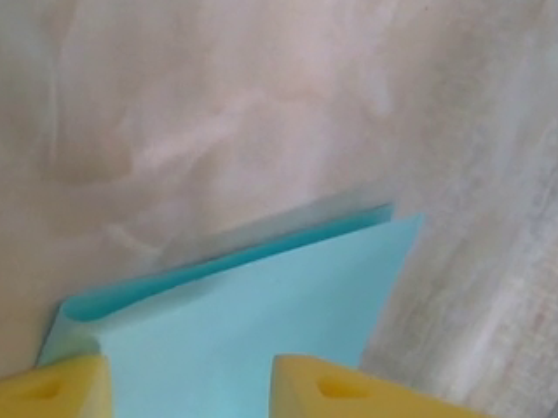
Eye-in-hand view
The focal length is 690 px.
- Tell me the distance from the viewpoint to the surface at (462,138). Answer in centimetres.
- About 18.0cm.
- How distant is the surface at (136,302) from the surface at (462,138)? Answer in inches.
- About 4.4in.
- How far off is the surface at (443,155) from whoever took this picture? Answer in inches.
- About 6.8in.
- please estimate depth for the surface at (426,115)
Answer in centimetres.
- About 15.5cm.
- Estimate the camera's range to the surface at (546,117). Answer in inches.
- About 9.5in.
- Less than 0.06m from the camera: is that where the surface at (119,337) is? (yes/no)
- No.
